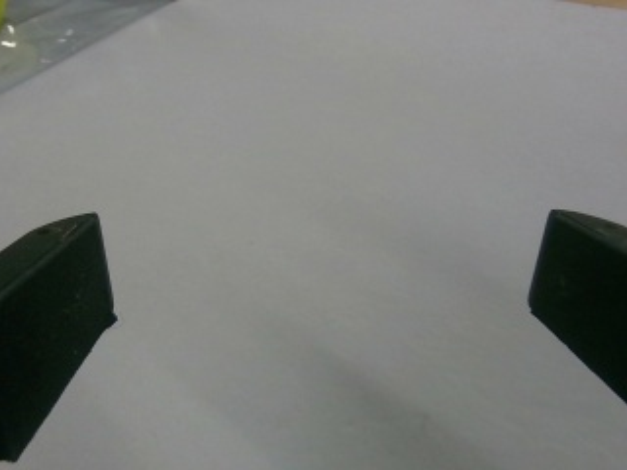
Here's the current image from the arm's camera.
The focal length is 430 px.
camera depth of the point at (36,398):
6.3 cm
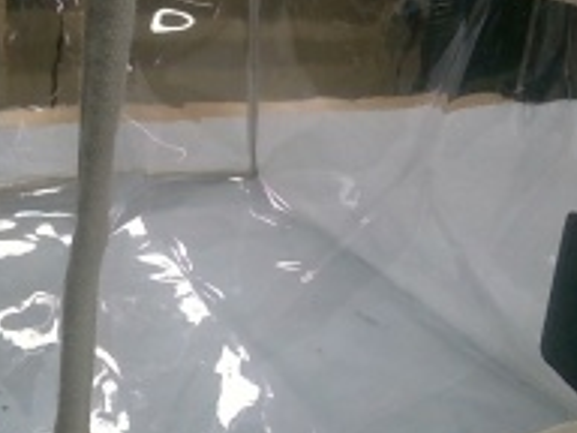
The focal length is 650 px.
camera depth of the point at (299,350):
26.5 cm
